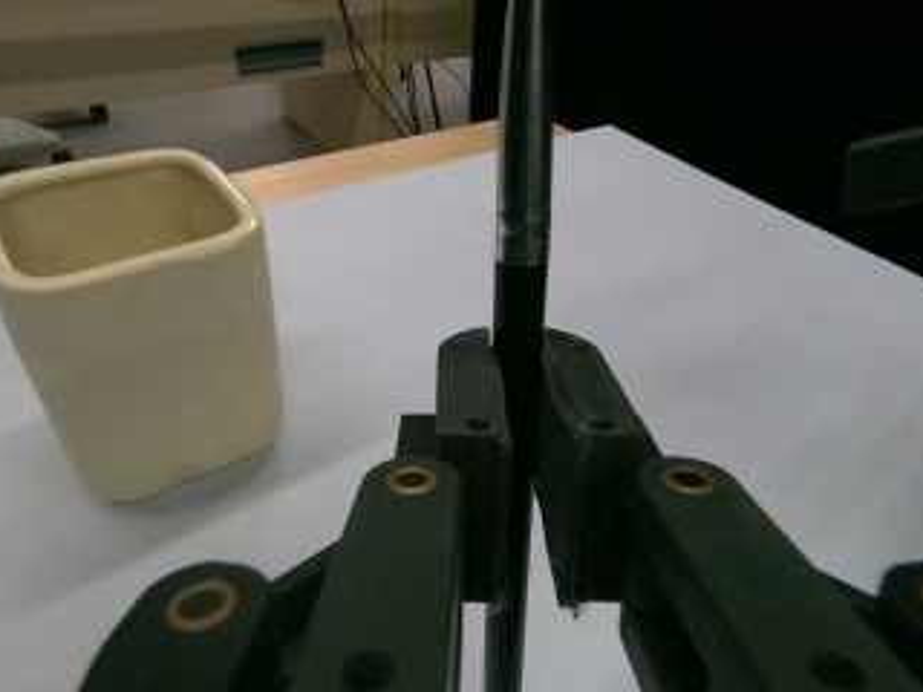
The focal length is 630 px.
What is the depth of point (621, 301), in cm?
38.2
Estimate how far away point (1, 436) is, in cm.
26.3
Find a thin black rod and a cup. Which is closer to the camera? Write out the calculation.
Thin black rod: pixel (520, 324), depth: about 8.0 cm
Cup: pixel (116, 237), depth: about 24.7 cm
Comparison: 8.0 < 24.7
Closer to the camera: thin black rod
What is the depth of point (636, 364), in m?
0.336
